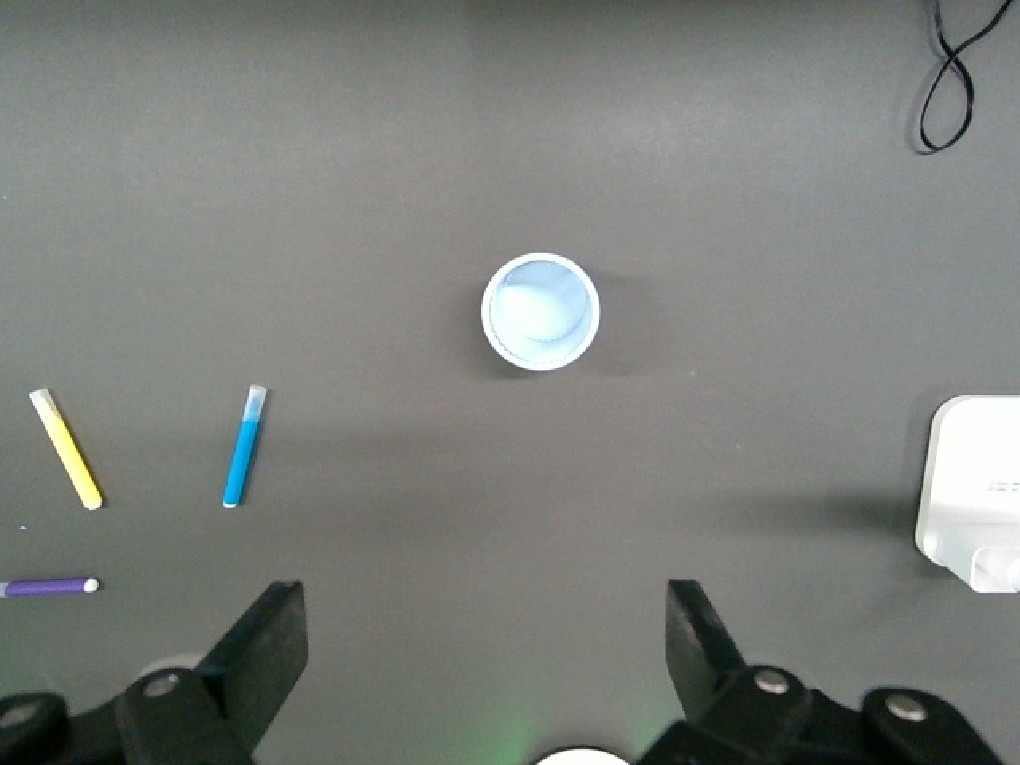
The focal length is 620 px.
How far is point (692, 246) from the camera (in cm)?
55.2
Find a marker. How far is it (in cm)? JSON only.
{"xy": [40, 397], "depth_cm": 61.2}
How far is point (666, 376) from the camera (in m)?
0.580
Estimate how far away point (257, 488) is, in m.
0.628
